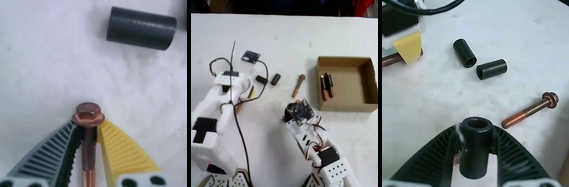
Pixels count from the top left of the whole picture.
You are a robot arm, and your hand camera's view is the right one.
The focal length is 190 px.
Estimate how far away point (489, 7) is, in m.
0.322
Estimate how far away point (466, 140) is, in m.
0.119
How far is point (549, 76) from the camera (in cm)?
25.9
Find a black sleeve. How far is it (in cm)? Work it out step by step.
Position in the image: (475, 149)
Edges: (474, 117), (480, 177)
Size in pixels = sqrt((480 - 474)^2 + (177 - 117)^2) = 60 px
Actual size: about 4.1 cm
Distance from the camera = focal length * actual size / size in pixels = 190 * 4.1 / 60 = 13.0 cm
